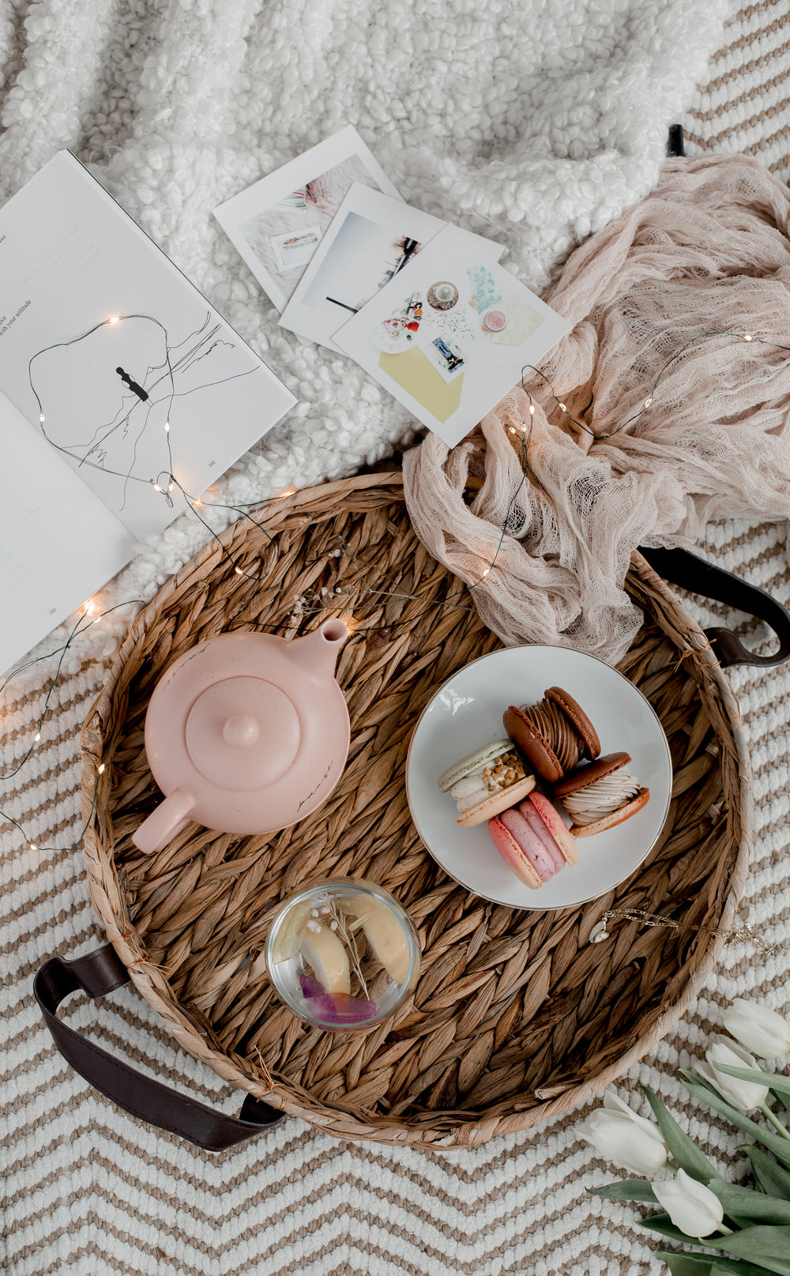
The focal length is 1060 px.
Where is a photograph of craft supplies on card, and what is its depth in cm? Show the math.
Location: (451, 334)
Edge pixels: (356, 360), (555, 311)
Size in the image = √((555 − 356)² + (360 − 311)²) = 205 px
Real size ≈ 12.4 cm
Depth = focal length × real size ÷ size in the image = 1060 × 12.4 ÷ 205 = 64.1 cm
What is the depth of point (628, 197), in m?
0.625
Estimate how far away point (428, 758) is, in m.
0.608
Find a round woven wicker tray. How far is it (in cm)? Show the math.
Location: (480, 958)
Edge pixels: (143, 611), (633, 1060)
Size in the image = √((633 − 143)² + (1060 − 611)²) = 665 px
Real size ≈ 38.7 cm
Depth = focal length × real size ÷ size in the image = 1060 × 38.7 ÷ 665 = 61.7 cm
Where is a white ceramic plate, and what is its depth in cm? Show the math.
Location: (483, 724)
Edge pixels: (426, 705), (653, 838)
Size in the image = √((653 − 426)² + (838 − 705)²) = 263 px
Real size ≈ 15.2 cm
Depth = focal length × real size ÷ size in the image = 1060 × 15.2 ÷ 263 = 61.3 cm
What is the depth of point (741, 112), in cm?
69.3
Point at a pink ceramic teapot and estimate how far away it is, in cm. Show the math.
Location: (246, 732)
Edge pixels: (139, 848), (346, 628)
Size in the image = √((346 − 139)² + (848 − 628)²) = 302 px
Real size ≈ 15.5 cm
Depth = focal length × real size ÷ size in the image = 1060 × 15.5 ÷ 302 = 54.4 cm
